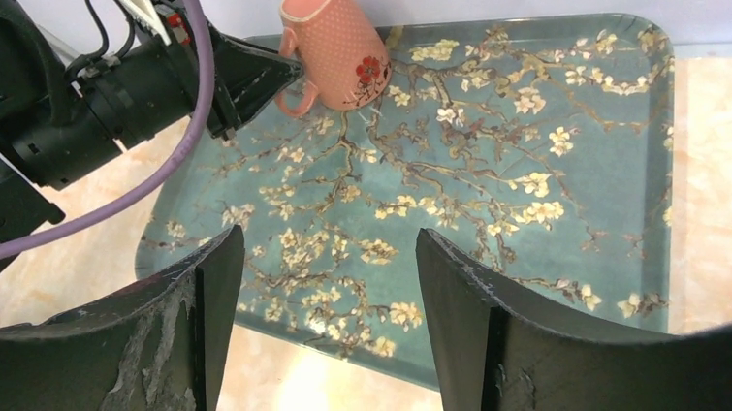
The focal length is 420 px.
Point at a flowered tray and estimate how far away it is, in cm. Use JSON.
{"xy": [512, 140], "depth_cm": 33.6}
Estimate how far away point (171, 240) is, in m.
0.44
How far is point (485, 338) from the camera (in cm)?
8.2
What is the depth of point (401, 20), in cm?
41.0
